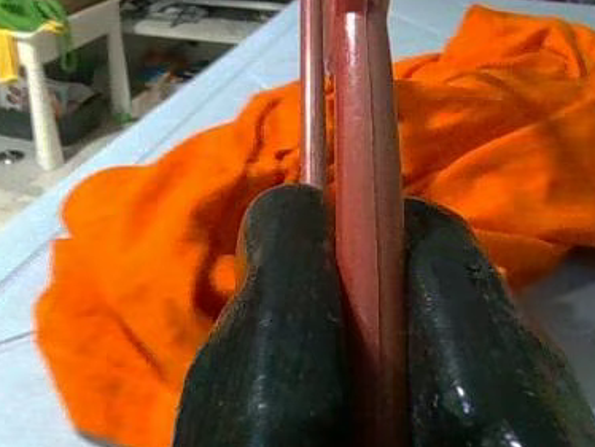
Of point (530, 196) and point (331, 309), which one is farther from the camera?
Point (530, 196).
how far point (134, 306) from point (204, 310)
Around 23 millimetres.
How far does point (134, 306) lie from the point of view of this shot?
Estimated at 188 millimetres.
